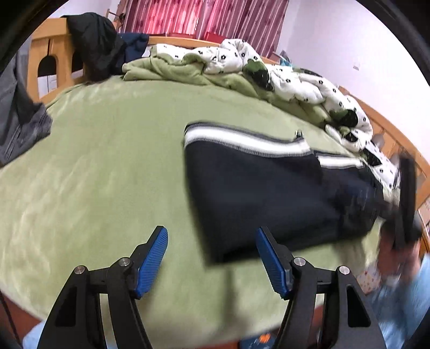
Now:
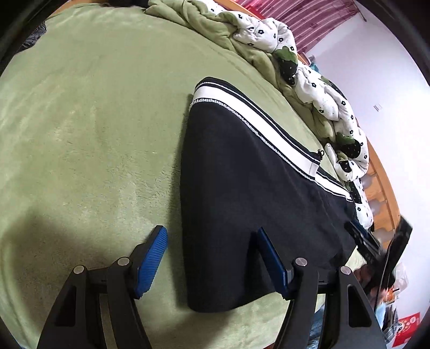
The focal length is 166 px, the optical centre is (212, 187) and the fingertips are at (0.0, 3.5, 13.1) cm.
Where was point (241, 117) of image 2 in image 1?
[224, 143]
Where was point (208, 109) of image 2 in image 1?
[197, 147]
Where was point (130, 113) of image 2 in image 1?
[146, 168]
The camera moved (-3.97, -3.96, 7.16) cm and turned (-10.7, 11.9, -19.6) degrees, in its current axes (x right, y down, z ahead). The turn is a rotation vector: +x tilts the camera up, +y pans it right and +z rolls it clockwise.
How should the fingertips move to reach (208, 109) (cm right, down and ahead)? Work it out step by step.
In image 1: (197, 147)
Lens distortion: small
With the camera's turn undone = (197, 147) rotated by (10.7, -11.9, 19.6) degrees = (181, 101)
Shift in x = 181 − 208 = -27 px
Pixels from centre = 181 − 212 = -31 px
Depth = (focal length × move right − pixels from centre × move ahead) / shift = (166 × (-3.97) − (-31) × 7.16) / (-27) = (-659.02 − (-221.96)) / (-27) = -437.06 / (-27) = 16.2 cm
Right of the camera ≈ -0.5 cm
Down from the camera ≈ -8.3 cm
From the fingertips = (right, down, depth) − fingertips = (-0.5, -8.3, 16.2) − (0.0, 3.5, 13.1) = (-0.5, -11.8, 3.1) cm
Between the fingers? no
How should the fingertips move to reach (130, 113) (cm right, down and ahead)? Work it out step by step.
In image 1: (146, 168)
Lens distortion: too large to triangulate
Estimated depth ≈ 13.0 cm
Right of the camera ≈ -7.7 cm
Down from the camera ≈ -6.9 cm
From the fingertips = (right, down, depth) − fingertips = (-7.7, -6.9, 13.0) − (0.0, 3.5, 13.1) = (-7.7, -10.4, -0.1) cm
Between the fingers? no
